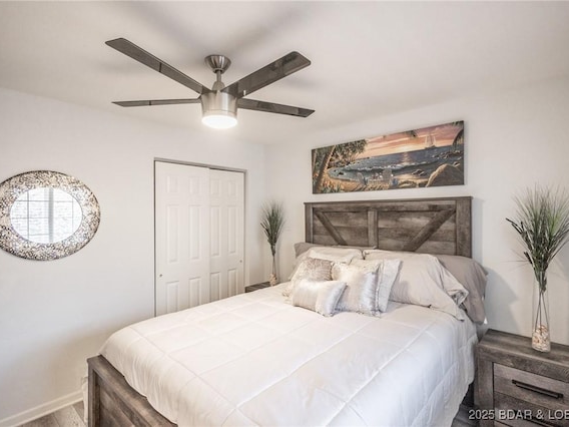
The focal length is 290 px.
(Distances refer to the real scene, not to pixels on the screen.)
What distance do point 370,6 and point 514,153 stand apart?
1.77 m

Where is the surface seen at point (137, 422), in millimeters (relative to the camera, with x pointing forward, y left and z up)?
(1504, 751, -1073)

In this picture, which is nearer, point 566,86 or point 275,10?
point 275,10

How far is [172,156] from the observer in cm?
331

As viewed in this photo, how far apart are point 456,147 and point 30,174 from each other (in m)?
3.62

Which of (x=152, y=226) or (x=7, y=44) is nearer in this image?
(x=7, y=44)

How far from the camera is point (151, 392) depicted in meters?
1.50

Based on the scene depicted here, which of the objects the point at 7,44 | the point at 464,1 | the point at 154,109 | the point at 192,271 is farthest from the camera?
the point at 192,271

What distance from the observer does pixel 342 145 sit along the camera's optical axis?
3359 millimetres

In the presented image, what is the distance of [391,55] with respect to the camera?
1.83 m

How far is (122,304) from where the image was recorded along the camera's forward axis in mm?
2909

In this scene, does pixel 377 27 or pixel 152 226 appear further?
pixel 152 226

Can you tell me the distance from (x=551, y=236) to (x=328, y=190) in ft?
6.83

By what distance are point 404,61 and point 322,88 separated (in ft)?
2.14

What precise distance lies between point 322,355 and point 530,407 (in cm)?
150

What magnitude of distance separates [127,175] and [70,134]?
57cm

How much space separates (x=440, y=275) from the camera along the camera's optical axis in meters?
2.29

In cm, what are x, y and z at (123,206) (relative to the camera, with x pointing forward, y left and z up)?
(294, 161, 6)

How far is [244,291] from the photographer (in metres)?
3.96

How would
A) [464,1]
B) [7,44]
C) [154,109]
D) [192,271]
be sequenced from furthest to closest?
[192,271], [154,109], [7,44], [464,1]

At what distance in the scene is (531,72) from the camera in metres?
2.04

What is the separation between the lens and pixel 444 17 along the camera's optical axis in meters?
1.47

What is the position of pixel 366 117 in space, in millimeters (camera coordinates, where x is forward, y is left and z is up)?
(3067, -876, 1021)
